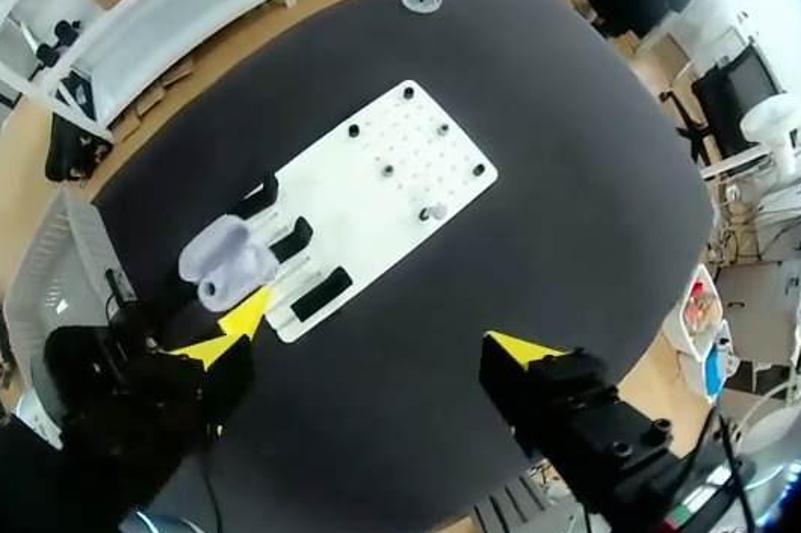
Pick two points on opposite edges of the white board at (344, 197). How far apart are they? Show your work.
True size ≈ 15.7 cm
Edges: (307, 150), (396, 263)
Size in pixels = √((396 - 307)² + (263 - 150)²) = 144 px
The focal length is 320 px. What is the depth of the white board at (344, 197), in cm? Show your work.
Distance from the camera = focal length · true size / size in pixels = 320 · 15.7 / 144 = 34.9 cm
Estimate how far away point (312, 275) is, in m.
0.325
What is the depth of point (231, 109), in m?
0.363
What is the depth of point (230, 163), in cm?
35.1
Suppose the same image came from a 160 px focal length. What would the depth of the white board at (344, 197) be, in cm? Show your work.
Distance from the camera = focal length · true size / size in pixels = 160 · 15.7 / 144 = 17.4 cm
